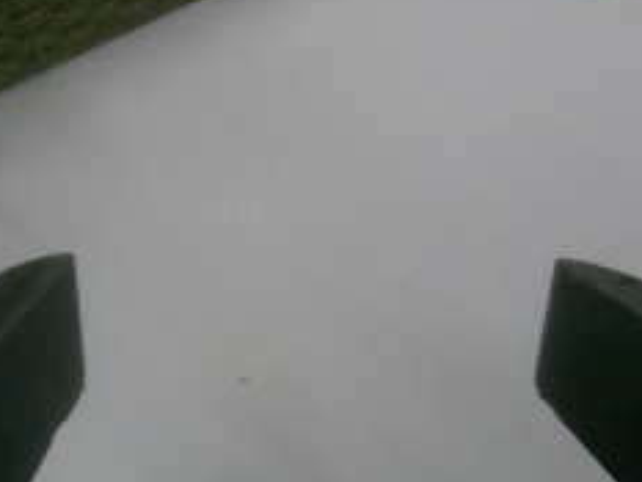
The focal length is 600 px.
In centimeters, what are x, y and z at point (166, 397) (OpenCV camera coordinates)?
(-5.1, 5.2, 19.5)

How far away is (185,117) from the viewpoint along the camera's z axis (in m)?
0.314

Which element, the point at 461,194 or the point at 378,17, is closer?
the point at 461,194

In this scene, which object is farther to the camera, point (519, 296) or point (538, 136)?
point (538, 136)

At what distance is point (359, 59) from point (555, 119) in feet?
0.372

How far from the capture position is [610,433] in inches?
3.46

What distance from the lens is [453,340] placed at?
0.702ft

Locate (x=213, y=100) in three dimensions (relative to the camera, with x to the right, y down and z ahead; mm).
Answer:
(-59, -77, 325)

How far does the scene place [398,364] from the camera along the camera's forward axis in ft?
0.676

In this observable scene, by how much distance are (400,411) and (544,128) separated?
175mm

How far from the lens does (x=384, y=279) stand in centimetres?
23.4

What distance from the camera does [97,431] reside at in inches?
7.30

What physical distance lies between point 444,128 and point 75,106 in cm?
20.0

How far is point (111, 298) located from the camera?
0.225 m

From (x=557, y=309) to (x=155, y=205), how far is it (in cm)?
20.2

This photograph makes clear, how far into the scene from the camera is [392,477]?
17.8 cm

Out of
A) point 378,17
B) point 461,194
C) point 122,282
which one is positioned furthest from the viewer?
point 378,17

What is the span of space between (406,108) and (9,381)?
273mm

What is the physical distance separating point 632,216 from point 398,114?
4.60 inches

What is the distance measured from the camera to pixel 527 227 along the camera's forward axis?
0.254 metres

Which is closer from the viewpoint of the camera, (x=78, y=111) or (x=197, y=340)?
(x=197, y=340)

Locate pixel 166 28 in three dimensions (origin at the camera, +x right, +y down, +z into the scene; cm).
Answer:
(-10.3, -14.2, 39.1)

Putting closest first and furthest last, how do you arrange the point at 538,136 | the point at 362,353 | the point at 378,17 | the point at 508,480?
1. the point at 508,480
2. the point at 362,353
3. the point at 538,136
4. the point at 378,17
